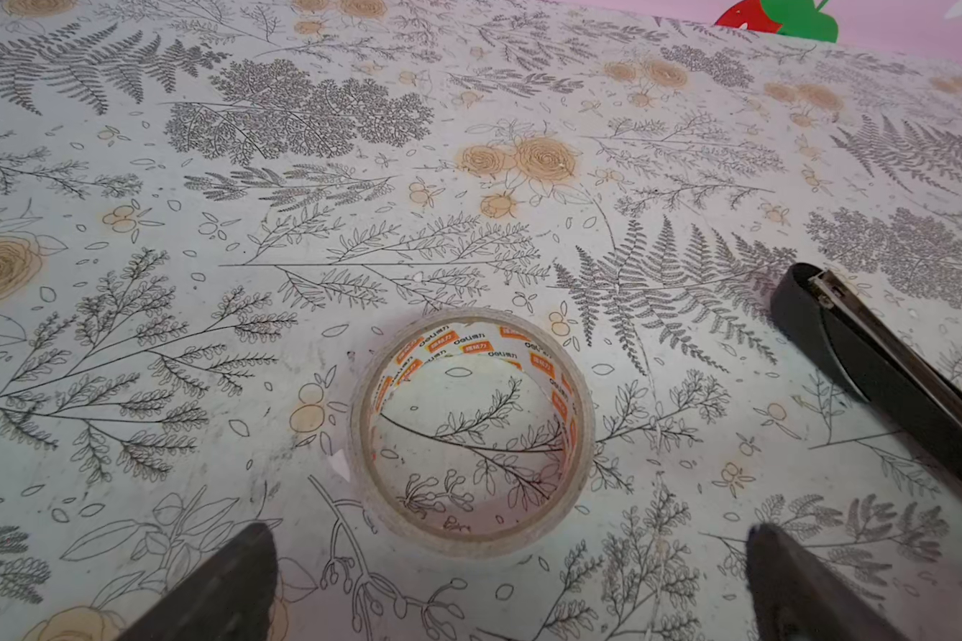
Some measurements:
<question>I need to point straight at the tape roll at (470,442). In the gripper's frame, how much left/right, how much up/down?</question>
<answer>0.016 meters left; 0.057 meters down</answer>
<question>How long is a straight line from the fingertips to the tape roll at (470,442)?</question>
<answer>0.104 meters</answer>
